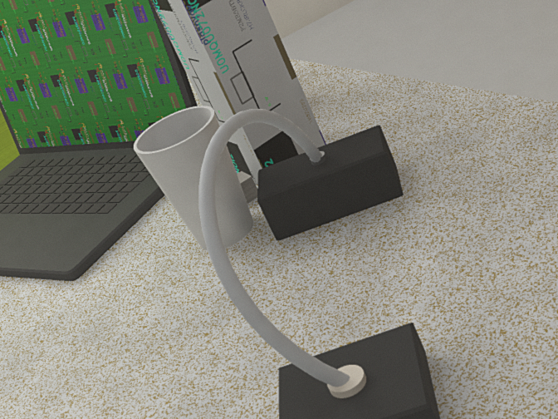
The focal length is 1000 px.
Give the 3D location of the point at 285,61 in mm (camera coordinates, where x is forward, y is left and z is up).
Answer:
(919, -6, 136)

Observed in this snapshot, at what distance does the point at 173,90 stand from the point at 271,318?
1.270 feet

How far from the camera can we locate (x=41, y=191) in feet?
3.779

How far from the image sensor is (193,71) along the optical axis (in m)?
0.933

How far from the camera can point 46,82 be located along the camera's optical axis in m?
1.196

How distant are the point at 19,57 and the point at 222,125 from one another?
1.955ft

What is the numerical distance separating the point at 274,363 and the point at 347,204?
0.182 m

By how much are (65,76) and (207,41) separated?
348 millimetres

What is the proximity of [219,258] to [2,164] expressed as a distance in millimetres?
953

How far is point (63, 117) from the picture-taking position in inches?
47.52

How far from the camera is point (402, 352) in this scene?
61.8 cm

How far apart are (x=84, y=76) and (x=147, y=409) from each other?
52.9cm

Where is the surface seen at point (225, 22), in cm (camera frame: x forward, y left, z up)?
(88.0, 4.7, 16.5)

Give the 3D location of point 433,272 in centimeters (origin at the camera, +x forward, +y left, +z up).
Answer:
(72.8, -11.4, -4.6)

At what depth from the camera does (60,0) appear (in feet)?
3.649

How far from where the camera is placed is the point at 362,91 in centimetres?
106.1

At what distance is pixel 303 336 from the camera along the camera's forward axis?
0.727 m

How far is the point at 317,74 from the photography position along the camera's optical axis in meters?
1.153
